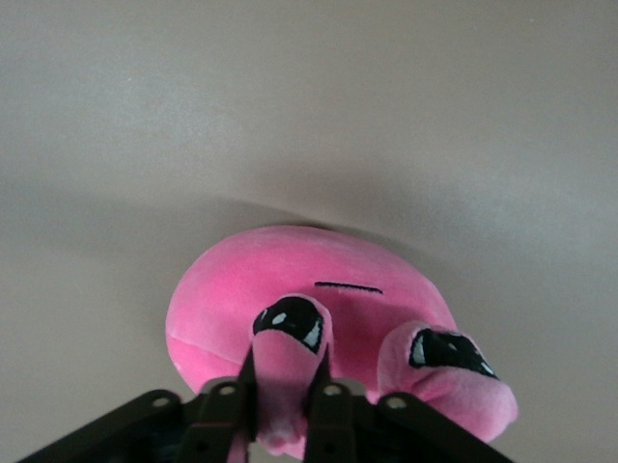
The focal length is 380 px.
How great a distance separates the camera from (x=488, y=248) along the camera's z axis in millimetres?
318

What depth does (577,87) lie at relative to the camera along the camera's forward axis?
0.968 feet

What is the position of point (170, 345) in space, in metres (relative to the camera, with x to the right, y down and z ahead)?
(-0.085, 0.066, 0.224)

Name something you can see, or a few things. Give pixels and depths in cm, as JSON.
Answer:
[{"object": "pink toy", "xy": [290, 275], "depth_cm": 19.8}]

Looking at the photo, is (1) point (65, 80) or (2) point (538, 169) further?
(2) point (538, 169)

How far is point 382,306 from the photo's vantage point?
0.617ft

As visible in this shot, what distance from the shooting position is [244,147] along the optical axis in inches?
11.12

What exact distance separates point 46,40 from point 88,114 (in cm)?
5.2

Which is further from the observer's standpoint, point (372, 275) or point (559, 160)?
point (559, 160)

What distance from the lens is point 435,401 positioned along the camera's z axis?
14.1cm

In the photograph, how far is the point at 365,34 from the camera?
10.74 inches

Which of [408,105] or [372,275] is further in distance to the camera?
[408,105]

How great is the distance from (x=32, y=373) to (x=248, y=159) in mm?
252

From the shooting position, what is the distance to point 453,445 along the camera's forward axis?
0.305 ft

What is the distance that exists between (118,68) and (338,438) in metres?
0.281

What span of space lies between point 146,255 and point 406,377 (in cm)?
22.6

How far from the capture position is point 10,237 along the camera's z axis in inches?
11.09

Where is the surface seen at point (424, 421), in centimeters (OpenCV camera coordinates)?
(3.1, 5.1, 10.3)
